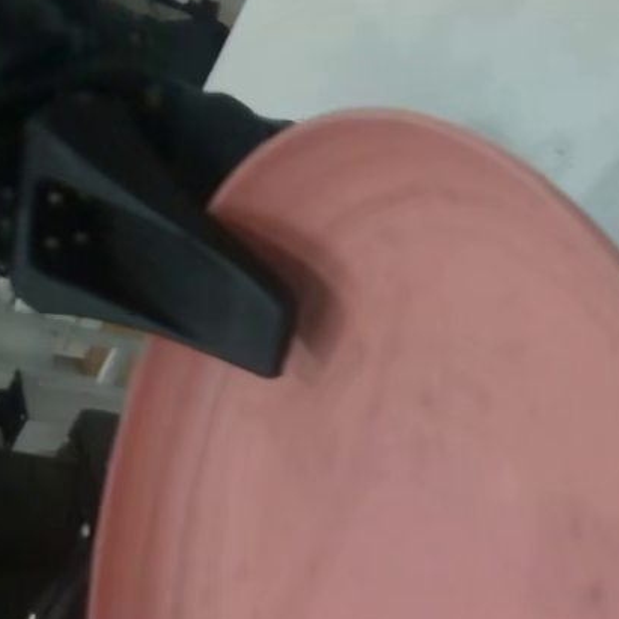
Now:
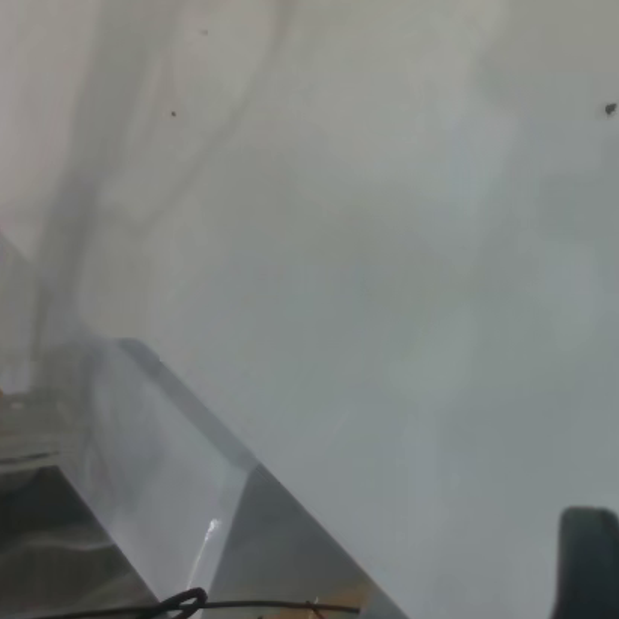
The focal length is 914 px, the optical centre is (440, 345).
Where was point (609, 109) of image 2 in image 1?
out of view
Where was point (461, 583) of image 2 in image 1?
out of view
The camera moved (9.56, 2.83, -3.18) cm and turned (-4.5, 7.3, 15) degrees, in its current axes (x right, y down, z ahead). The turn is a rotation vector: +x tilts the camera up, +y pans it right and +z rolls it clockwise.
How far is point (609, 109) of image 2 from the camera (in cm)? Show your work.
Match in image 1: out of view, so can't triangulate
Estimated depth ≈ 33.1 cm
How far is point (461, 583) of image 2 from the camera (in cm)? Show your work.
Match in image 1: out of view, so can't triangulate
Estimated depth ≈ 39.2 cm
